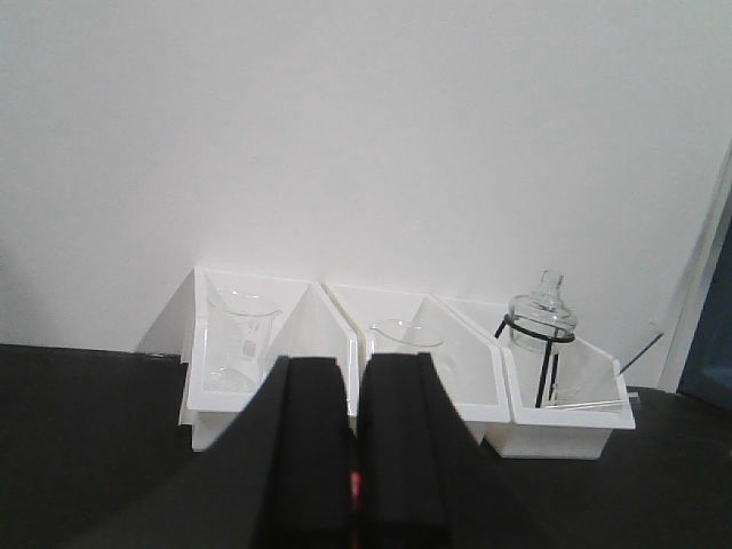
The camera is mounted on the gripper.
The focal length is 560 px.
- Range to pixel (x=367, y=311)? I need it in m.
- 0.731 meters
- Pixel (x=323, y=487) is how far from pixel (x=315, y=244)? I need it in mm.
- 627 millimeters
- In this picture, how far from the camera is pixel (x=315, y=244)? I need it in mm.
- 705 millimeters
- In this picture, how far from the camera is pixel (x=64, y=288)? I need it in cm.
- 63.3 centimeters
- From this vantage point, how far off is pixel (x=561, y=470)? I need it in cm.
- 59.8 centimeters
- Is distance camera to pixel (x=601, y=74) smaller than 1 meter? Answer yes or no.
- yes
